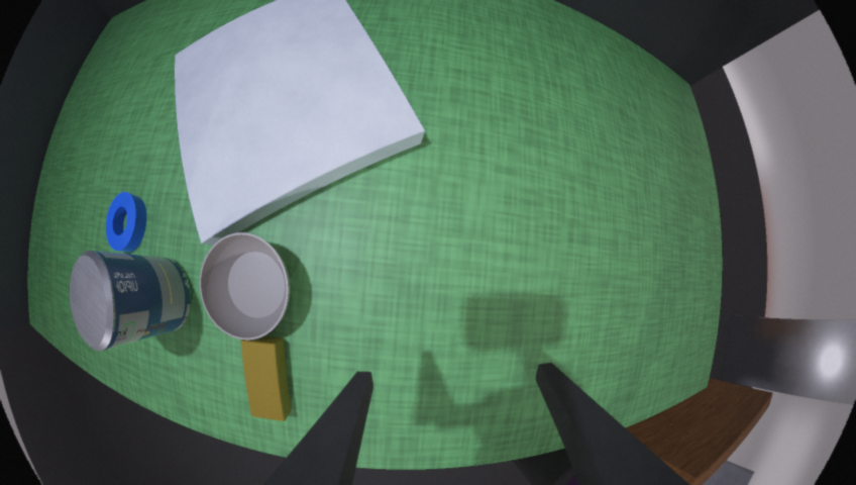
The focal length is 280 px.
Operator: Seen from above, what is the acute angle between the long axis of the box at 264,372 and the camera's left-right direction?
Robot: 90 degrees
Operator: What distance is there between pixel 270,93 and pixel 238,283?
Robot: 17.3cm
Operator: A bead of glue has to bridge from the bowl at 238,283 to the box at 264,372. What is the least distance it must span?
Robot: 0.7cm
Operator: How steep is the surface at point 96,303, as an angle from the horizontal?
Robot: 0 degrees
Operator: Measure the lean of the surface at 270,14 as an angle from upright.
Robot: 90 degrees
